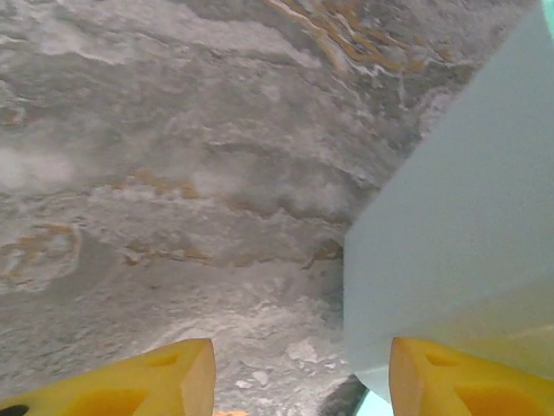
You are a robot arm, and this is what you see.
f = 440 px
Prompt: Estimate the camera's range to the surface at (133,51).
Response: Somewhere near 13.6 centimetres.

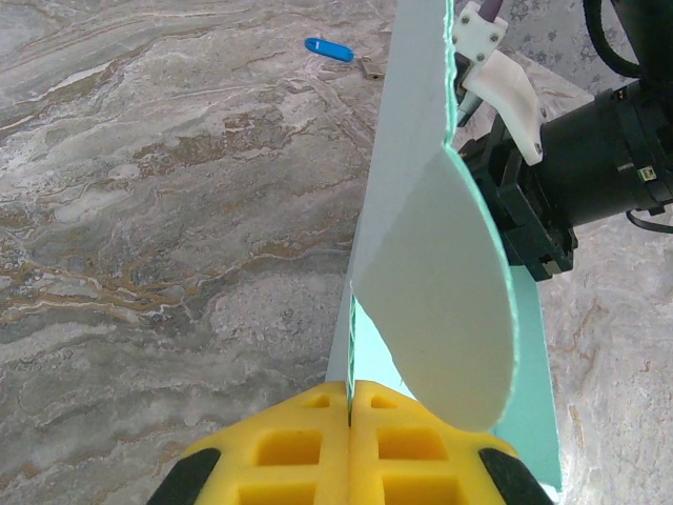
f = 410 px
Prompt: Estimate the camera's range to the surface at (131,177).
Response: Somewhere near 25.0 centimetres.

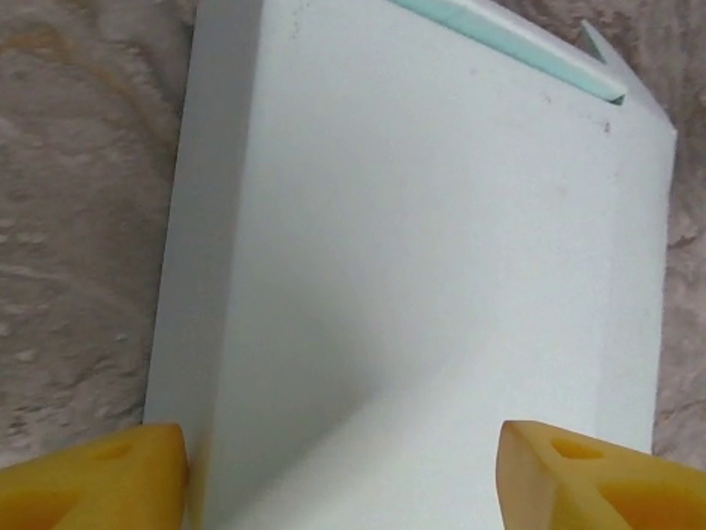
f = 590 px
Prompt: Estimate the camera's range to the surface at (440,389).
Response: Somewhere near 11.7 centimetres.

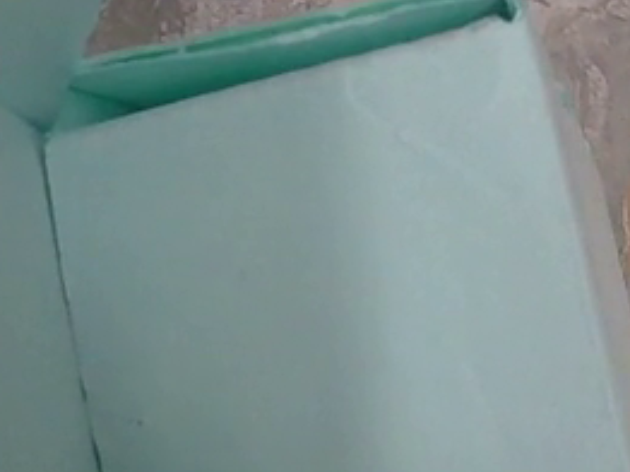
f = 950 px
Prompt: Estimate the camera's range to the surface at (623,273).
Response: Somewhere near 16.8 centimetres.

